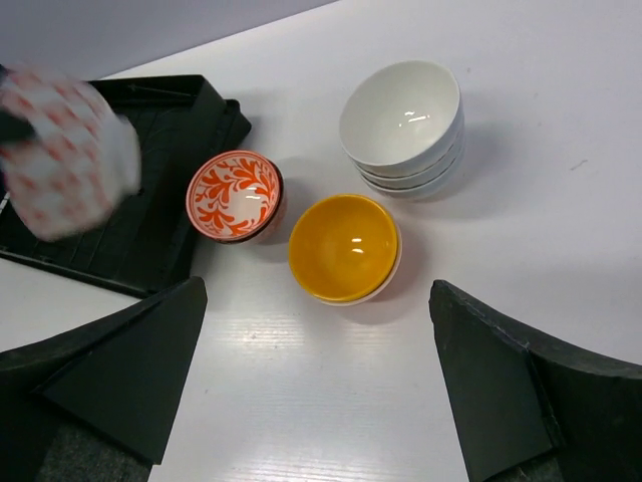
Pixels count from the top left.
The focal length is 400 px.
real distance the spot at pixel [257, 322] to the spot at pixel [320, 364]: 94 mm
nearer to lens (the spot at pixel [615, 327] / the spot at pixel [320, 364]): The spot at pixel [615, 327]
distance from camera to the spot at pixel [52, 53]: 753 mm
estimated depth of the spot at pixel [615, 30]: 440 mm
